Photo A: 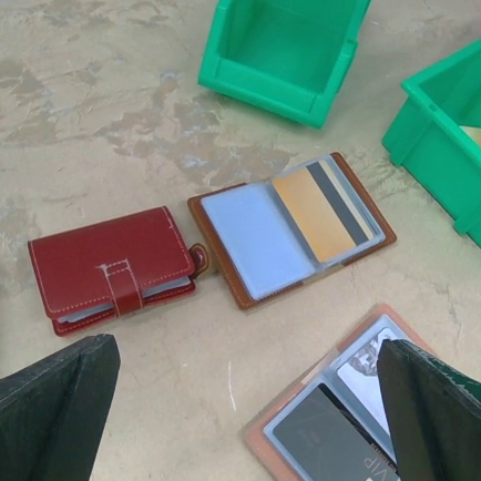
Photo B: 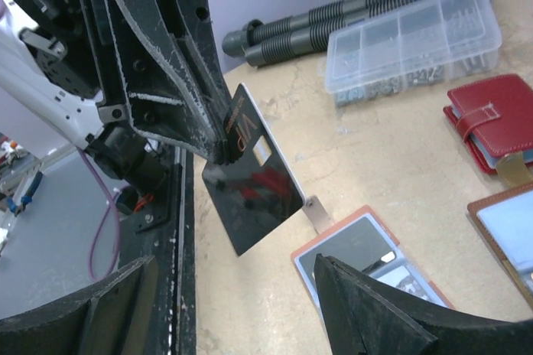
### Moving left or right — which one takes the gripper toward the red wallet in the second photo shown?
Right.

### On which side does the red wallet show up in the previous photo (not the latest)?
Left.

